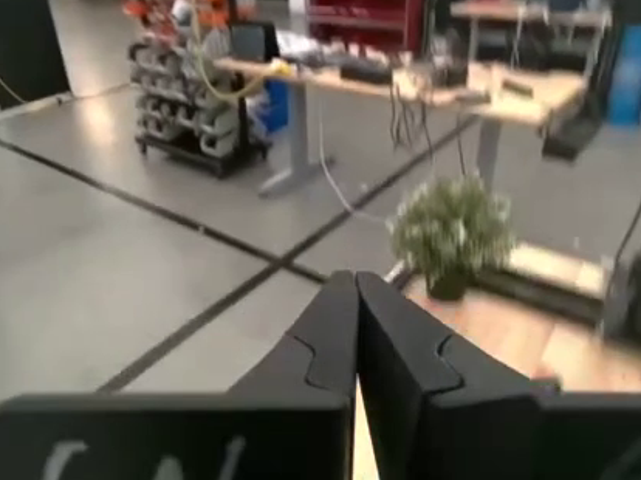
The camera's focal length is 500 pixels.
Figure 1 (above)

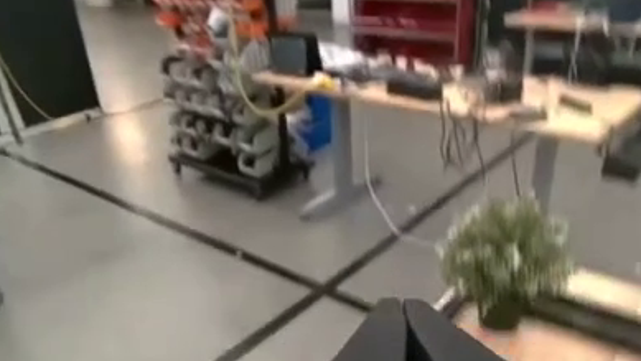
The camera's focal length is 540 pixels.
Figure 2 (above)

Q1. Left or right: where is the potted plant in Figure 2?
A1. Right.

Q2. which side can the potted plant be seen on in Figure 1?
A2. Right.

